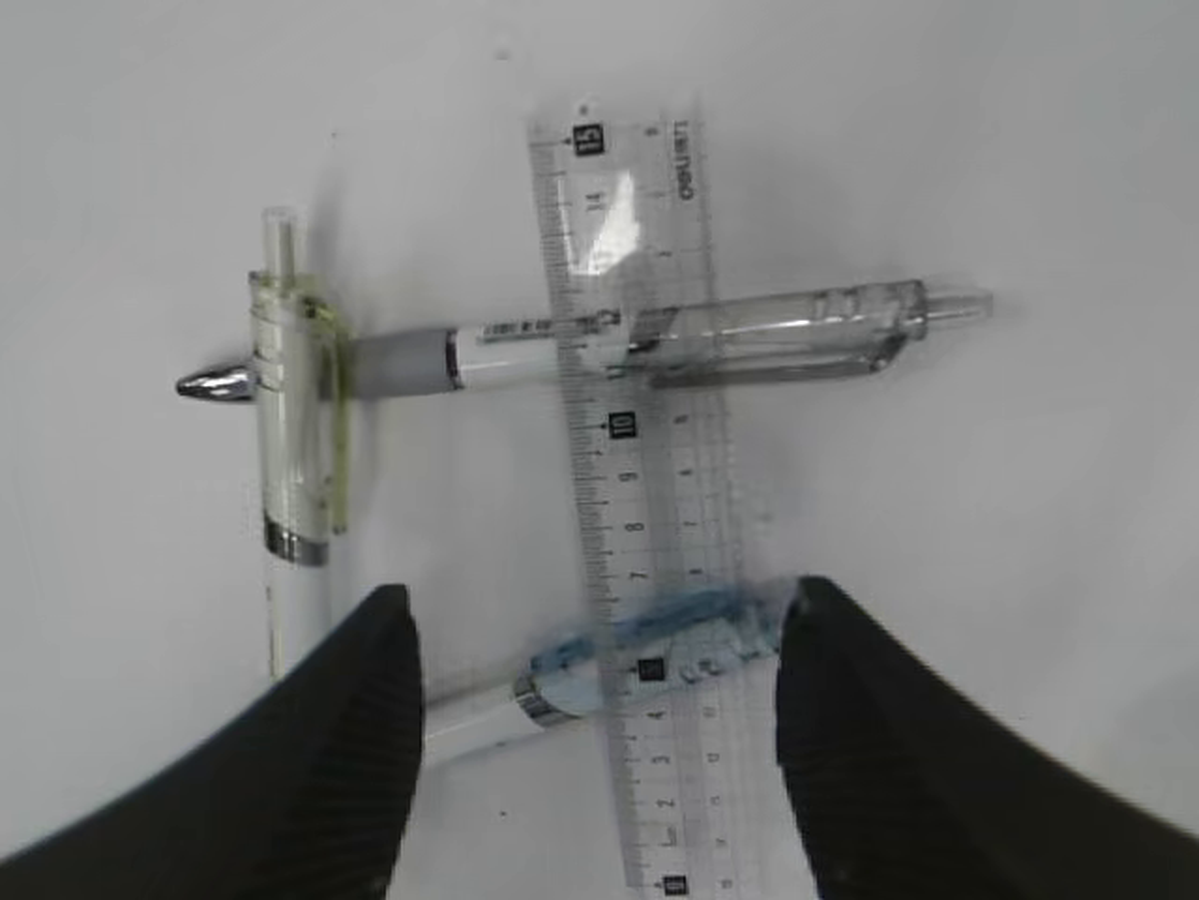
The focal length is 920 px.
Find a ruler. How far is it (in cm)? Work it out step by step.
Position in the image: (619, 182)
Edge pixels: (578, 509), (731, 494)
Apparent span = sqrt((731 - 578)^2 + (509 - 494)^2) = 154 px
Actual span: about 3.0 cm
Distance = focal length * actual span / apparent span = 920 * 3.0 / 154 = 17.9 cm
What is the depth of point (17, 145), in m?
0.174
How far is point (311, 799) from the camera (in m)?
0.079
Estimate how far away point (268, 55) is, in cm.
16.6
